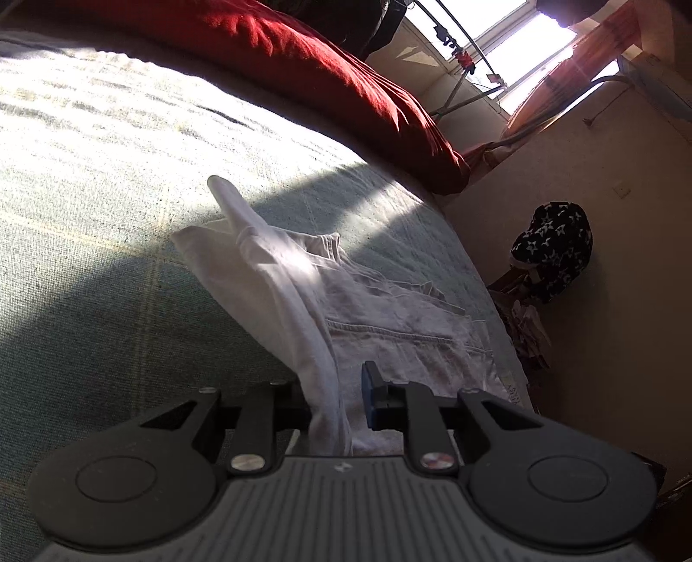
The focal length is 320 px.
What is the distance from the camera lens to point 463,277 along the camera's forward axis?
63.9 centimetres

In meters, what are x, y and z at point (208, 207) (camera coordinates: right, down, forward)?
(-0.110, -0.070, 0.242)

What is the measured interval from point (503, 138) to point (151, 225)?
2105mm

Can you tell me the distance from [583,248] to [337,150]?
1.166 meters

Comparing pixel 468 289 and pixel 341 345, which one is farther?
pixel 468 289

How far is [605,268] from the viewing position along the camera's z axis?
3.973 feet

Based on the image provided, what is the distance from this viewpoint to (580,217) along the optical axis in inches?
41.05

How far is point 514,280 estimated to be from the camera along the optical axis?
1.273m

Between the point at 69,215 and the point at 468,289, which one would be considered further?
the point at 468,289

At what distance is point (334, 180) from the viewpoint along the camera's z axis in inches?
17.32

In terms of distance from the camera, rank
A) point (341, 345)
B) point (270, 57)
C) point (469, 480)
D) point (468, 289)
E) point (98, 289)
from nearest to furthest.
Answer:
point (469, 480) < point (98, 289) < point (341, 345) < point (270, 57) < point (468, 289)

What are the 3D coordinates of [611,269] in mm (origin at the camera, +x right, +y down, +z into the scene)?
(1335, -113, 1186)

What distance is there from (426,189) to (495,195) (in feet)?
3.644

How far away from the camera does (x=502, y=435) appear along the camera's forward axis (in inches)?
2.59

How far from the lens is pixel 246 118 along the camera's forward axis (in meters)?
0.376

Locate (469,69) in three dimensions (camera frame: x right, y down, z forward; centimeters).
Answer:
(99.5, -176.2, 195.3)

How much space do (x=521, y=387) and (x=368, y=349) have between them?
0.487m

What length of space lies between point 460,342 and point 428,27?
2526 millimetres

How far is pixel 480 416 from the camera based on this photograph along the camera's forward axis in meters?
0.075

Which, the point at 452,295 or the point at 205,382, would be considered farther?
the point at 452,295

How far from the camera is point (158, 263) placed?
182 mm

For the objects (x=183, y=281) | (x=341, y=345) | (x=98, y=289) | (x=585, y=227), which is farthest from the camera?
(x=585, y=227)

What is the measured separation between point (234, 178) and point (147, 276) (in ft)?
0.509
